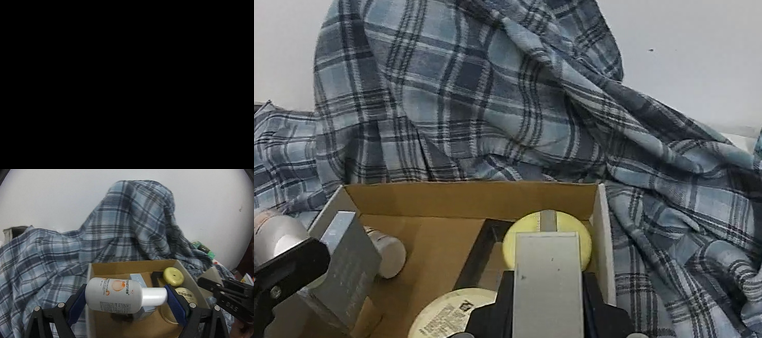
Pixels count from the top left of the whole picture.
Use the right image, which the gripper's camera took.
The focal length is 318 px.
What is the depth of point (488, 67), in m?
0.190
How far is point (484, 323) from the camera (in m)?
0.087
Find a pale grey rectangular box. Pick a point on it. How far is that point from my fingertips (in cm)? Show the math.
Where the fingertips would meet: at (546, 286), depth ≈ 12.9 cm
Pale grey rectangular box: at (548, 308), depth ≈ 8.5 cm
Forward = object depth - fingertip depth = 8.5 - 12.9 = -4.4 cm
Right of the fingertips ≈ 0.0 cm
Down from the fingertips ≈ -0.6 cm
Total distance = √(forward² + right² + down²) = √((-4.4)² + 0.0² + (-0.6)²) = 4.4 cm
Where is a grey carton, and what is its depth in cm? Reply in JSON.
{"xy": [348, 267], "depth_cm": 16.8}
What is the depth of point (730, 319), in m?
0.169
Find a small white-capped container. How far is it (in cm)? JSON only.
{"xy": [388, 254], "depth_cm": 21.6}
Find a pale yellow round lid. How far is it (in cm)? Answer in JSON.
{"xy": [521, 239], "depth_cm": 9.6}
